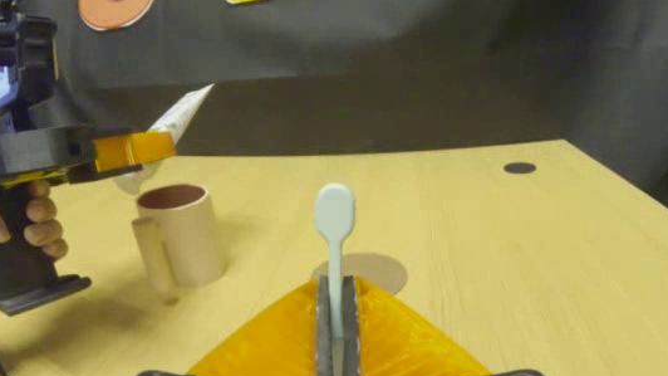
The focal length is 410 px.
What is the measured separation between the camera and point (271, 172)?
0.70 metres

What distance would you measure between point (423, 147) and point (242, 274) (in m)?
0.48

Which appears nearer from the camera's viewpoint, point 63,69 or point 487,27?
point 487,27

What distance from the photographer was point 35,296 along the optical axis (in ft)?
0.64

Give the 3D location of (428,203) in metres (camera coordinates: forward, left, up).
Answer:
(0.510, -0.120, -0.025)

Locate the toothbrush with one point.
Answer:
(334, 239)

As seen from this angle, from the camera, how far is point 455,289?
0.33 meters

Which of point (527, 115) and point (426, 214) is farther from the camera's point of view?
point (527, 115)

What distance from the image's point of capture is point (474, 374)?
89 millimetres

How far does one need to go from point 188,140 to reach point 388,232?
0.55m

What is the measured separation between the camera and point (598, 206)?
41.1 centimetres

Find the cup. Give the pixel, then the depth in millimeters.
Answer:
[181,233], 336 millimeters

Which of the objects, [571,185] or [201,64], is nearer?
[571,185]

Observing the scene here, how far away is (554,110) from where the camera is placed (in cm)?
65.2

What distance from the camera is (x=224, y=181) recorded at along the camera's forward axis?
66.6cm

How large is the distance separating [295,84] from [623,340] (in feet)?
2.25

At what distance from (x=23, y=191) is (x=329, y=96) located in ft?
1.97

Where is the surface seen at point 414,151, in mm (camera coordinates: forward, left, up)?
(748, -152, 75)

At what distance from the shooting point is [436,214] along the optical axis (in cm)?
47.8

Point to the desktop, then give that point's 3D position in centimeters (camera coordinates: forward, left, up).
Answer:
[603,289], at (27.6, -22.0, -11.2)
